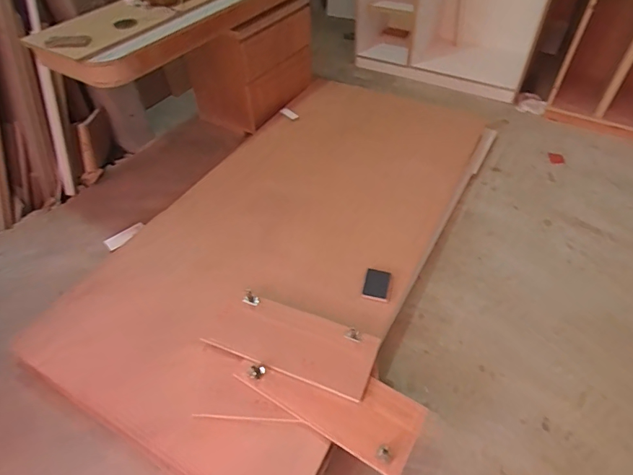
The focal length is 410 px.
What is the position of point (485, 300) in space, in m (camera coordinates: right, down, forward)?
(0.733, 0.275, 1.771)

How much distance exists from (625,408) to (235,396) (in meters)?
1.384

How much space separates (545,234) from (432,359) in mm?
959

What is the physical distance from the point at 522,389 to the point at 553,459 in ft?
0.758

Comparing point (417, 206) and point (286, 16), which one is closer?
point (417, 206)

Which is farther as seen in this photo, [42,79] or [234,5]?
[234,5]

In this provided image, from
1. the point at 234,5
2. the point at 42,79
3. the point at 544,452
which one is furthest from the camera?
the point at 234,5

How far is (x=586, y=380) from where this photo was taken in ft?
5.049

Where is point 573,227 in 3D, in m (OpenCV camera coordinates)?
(1.298, -0.048, 2.062)

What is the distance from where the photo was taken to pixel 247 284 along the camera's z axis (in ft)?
5.400

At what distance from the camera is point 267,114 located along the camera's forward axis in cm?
275.3

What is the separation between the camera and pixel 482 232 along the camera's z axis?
2.037m

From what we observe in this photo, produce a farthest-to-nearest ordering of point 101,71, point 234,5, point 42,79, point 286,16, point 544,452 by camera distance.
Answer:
point 286,16, point 234,5, point 42,79, point 101,71, point 544,452

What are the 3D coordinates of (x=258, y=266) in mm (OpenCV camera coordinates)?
(-239, 119, 1690)

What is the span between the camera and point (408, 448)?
4.048ft

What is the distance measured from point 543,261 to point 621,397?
643 millimetres

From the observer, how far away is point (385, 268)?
1.725m

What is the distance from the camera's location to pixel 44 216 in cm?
219.9

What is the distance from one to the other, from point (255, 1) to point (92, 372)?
2.150 metres

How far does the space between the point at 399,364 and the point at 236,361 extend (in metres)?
0.617

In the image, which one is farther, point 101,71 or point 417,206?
point 417,206

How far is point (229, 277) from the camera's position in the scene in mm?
1672

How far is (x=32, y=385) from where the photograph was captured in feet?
4.979
